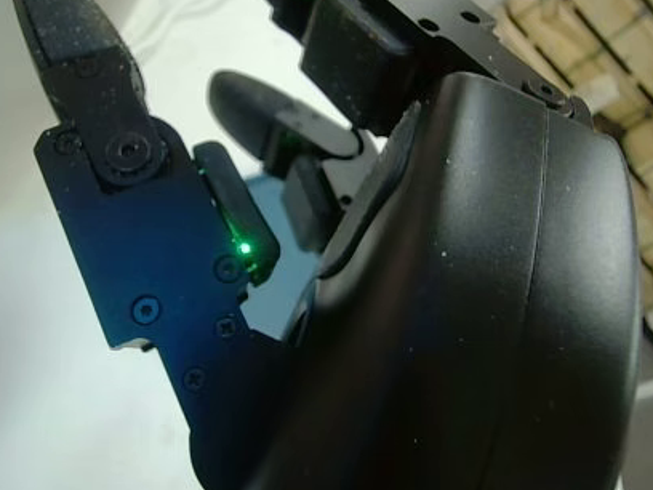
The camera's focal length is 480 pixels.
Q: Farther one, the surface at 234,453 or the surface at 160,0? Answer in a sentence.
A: Comparing the surface at 160,0 and the surface at 234,453, the more distant object is the surface at 160,0.
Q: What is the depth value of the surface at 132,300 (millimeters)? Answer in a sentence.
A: The picture puts the surface at 132,300 at a depth of 68 millimetres.
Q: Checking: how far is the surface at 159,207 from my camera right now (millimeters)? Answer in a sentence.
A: The camera is separated from the surface at 159,207 by 71 millimetres.
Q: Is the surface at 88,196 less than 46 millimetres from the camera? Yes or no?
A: no
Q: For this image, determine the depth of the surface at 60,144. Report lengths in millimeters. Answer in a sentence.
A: The z-distance from the camera to the surface at 60,144 is 71 millimetres.
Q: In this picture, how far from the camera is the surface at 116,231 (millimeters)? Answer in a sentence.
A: Measured from the camera, the surface at 116,231 is 69 millimetres away.
